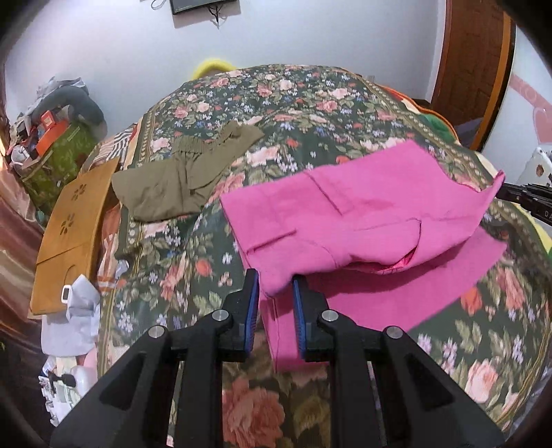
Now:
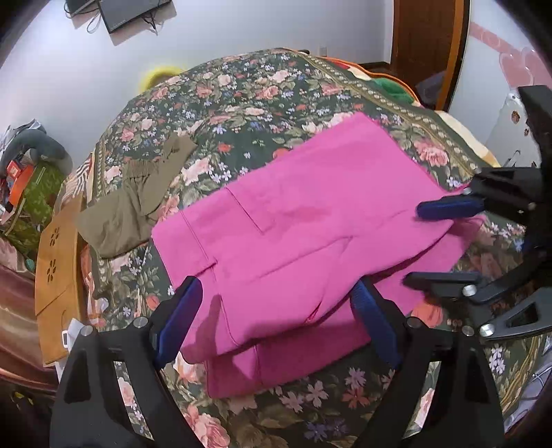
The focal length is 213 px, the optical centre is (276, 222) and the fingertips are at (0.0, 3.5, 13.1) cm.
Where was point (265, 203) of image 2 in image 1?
[346, 189]
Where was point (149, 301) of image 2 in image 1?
[199, 266]
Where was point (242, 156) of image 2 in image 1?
[308, 154]
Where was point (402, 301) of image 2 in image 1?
[454, 285]
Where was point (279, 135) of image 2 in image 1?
[342, 144]
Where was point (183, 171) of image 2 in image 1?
[247, 154]
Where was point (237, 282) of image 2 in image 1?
[323, 251]
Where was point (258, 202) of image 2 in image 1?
[339, 189]
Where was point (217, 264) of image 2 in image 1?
[296, 233]
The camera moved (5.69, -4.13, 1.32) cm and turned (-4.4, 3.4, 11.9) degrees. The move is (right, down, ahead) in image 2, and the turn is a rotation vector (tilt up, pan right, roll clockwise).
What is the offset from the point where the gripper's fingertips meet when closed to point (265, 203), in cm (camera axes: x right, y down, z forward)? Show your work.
Same point in image 1: (346, 189)
Lens distortion: small
With the camera's turn undone = (346, 189) rotated by (4.4, -3.4, -11.9) degrees = (323, 160)
Parallax in x = 323 − 265 = 58 px
Pixels from centre = 323 − 276 = 47 px
Depth = (focal length × move right − pixels from centre × move ahead) ÷ parallax = (213 × 5.69 − 47 × 1.32) ÷ 58 = (1211.97 − 62.04) ÷ 58 = 1149.93 ÷ 58 = 19.8 cm
Right of the camera = (x − centre x) × depth ÷ focal length = (265 − 276) × 19.8 ÷ 213 = -1.0 cm
Down from the camera = (y − centre y) × depth ÷ focal length = (203 − 222) × 19.8 ÷ 213 = -1.8 cm
Offset = (right, down, depth) − fingertips = (-1.0, -1.8, 19.8) − (0.0, 3.5, 13.1) = (-1.0, -5.3, 6.7) cm
Between the fingers? no
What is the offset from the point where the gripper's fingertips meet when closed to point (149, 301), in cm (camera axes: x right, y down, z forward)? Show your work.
Same point in image 1: (199, 266)
Lens distortion: too large to triangulate
Estimated depth ≈ 19.1 cm
Right of the camera ≈ -13.9 cm
Down from the camera ≈ 8.7 cm
Offset = (right, down, depth) − fingertips = (-13.9, 8.7, 19.1) − (0.0, 3.5, 13.1) = (-13.9, 5.2, 6.0) cm
Between the fingers? no
